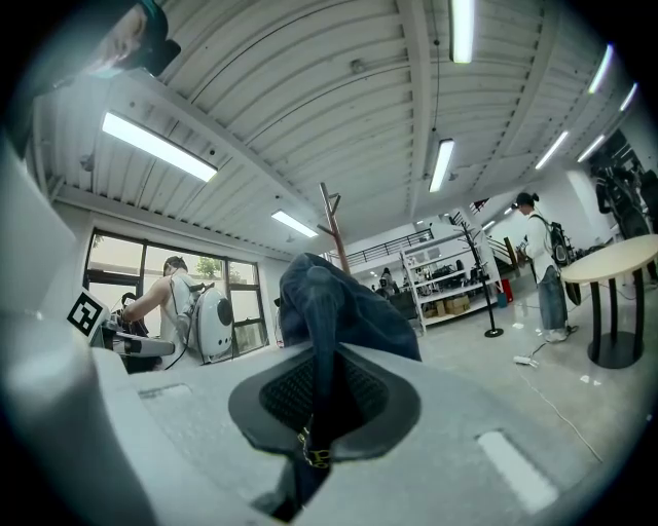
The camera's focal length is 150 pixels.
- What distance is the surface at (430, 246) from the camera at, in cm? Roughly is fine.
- Measured from the camera, the surface at (430, 246) is 319 centimetres away.
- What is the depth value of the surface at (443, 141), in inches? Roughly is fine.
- In camera coordinates, the surface at (443, 141) has a depth of 51 inches.
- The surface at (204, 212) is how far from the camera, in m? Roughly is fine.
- The distance from the camera to the surface at (204, 212) is 2.00 metres.
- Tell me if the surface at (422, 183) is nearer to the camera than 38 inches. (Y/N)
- N
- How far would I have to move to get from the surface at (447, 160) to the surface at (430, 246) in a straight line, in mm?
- The distance from the surface at (447, 160) to the surface at (430, 246) is 2028 millimetres.
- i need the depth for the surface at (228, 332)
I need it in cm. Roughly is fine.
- From where the picture was taken, the surface at (228, 332) is about 83 centimetres away.
